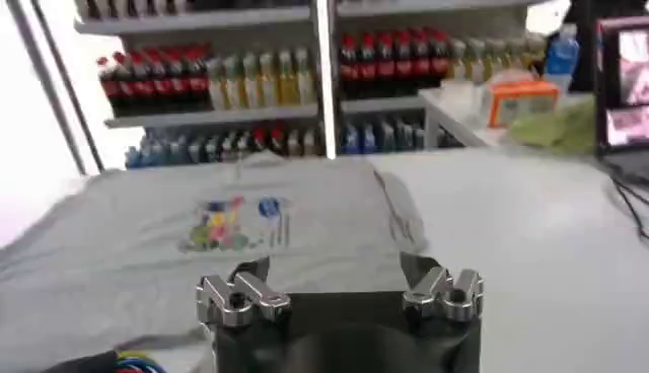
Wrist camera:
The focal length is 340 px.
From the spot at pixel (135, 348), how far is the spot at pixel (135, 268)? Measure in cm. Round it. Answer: 11 cm
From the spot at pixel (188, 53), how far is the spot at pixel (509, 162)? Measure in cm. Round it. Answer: 116 cm
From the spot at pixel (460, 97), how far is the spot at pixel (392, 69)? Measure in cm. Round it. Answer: 38 cm
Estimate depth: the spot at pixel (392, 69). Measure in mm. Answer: 1176 mm
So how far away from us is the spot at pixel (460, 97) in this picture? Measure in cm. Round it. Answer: 87 cm
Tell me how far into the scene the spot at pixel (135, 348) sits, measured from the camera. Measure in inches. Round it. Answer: 11 in
